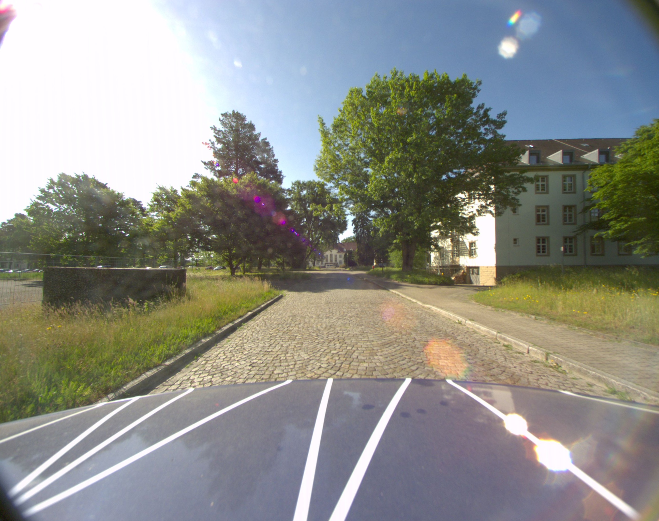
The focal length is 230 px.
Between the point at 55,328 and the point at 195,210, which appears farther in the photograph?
the point at 195,210

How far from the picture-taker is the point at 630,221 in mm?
18190

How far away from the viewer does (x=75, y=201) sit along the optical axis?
2416 centimetres

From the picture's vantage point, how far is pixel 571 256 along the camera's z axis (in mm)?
25825

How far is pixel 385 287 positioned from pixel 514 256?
1948cm

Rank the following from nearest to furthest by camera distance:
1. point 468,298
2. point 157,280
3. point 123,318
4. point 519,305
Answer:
point 123,318 < point 157,280 < point 519,305 < point 468,298

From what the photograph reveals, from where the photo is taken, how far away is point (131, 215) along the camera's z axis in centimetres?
2605

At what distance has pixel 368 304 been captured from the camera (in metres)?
9.45

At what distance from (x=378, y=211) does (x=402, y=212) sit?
253 inches

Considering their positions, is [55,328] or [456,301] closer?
[55,328]

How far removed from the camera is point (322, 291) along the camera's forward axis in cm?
1367

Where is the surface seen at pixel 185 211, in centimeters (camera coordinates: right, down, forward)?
(-1257, -443, 1998)

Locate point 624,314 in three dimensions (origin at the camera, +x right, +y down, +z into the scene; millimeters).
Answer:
(6973, 1219, 5496)

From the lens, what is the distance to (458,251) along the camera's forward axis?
33855 millimetres

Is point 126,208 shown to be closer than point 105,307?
No

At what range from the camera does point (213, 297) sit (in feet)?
27.8

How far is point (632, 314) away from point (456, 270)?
32.7m

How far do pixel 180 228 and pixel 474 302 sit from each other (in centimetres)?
2326

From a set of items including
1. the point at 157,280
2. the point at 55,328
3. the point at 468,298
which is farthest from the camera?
the point at 468,298

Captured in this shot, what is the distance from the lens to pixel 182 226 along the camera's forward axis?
21.2m

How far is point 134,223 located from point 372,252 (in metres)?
57.3

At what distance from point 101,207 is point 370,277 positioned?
2864cm

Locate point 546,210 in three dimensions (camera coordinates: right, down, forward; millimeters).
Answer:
(24231, -5945, 26014)
